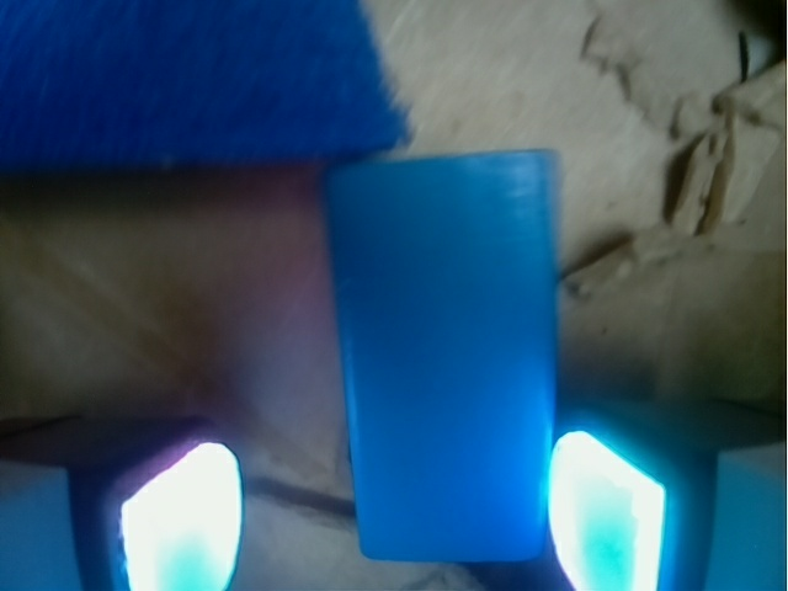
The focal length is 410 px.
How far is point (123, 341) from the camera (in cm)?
6.9
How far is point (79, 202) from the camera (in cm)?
6.3
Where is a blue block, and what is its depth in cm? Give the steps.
Position in the image: (445, 240)
Opposite edges: (342, 362), (555, 354)
Span in the image = sqrt((555 - 342)^2 + (362 - 354)^2) = 213 px
Real span ≈ 3.1 cm
Depth = focal length * real span / span in the image = 410 * 3.1 / 213 = 6.0 cm
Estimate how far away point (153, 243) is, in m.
0.065
